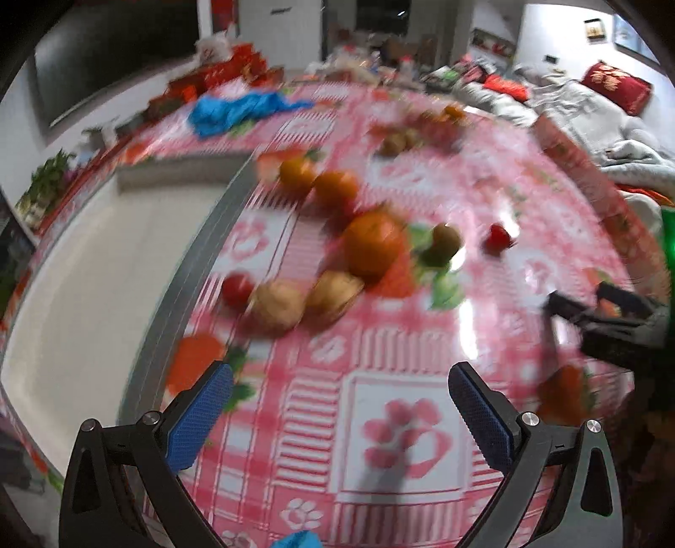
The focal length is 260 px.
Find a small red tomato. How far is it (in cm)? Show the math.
Pixel: (237, 286)
Endpoints: (229, 307), (244, 271)
Size in pixels = √((244 − 229)² + (307 − 271)²) = 39 px
Real size ≈ 2.3 cm
Depth = focal length × real size ÷ size in pixels = 260 × 2.3 ÷ 39 = 15.3 cm
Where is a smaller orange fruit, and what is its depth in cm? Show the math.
Pixel: (336, 189)
Endpoints: (314, 189), (358, 189)
Size in pixels = 358 − 314 = 44 px
Real size ≈ 3.4 cm
Depth = focal length × real size ÷ size in pixels = 260 × 3.4 ÷ 44 = 20.1 cm
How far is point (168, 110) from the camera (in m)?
1.165
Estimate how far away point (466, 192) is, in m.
0.243
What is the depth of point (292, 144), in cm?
28.5
